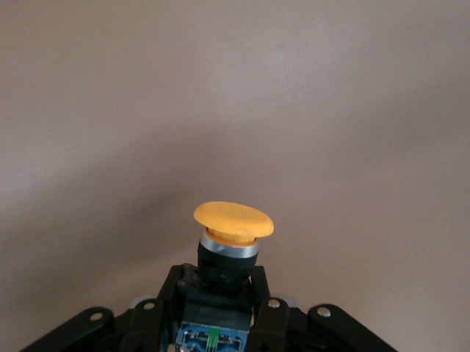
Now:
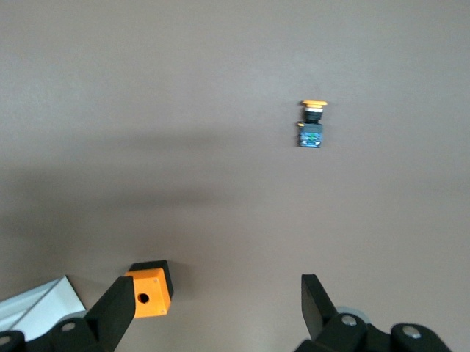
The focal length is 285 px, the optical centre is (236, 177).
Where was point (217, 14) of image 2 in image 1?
out of view
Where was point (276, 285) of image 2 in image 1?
[430, 289]
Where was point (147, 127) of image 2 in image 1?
[202, 153]
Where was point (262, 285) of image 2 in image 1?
[412, 296]
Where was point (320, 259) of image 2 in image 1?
out of view
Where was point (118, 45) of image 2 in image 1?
[126, 57]
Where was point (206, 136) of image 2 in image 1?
[284, 134]
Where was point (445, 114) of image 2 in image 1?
out of view
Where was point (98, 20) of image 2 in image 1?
[87, 35]
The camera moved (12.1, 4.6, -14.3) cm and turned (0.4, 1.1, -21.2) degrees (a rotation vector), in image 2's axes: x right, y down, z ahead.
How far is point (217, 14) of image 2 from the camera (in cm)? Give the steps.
Same point in image 1: out of view, so can't triangulate
Depth by eye ≈ 45.6 cm
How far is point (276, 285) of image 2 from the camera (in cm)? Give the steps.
Same point in image 1: (430, 289)
Lens distortion: small
Without the rotation = (430, 289) rotated by (-0.4, -1.1, 21.2) degrees = (370, 351)
Shift in x = 370 − 276 = 94 px
Pixels from centre = 370 − 236 = 134 px
Depth = (focal length × move right − pixels from centre × move ahead) / shift = (285 × 12.1 − 134 × (-14.3)) / 94 = (3448.5 − (-1916.2)) / 94 = 5364.7 / 94 = 57.1 cm
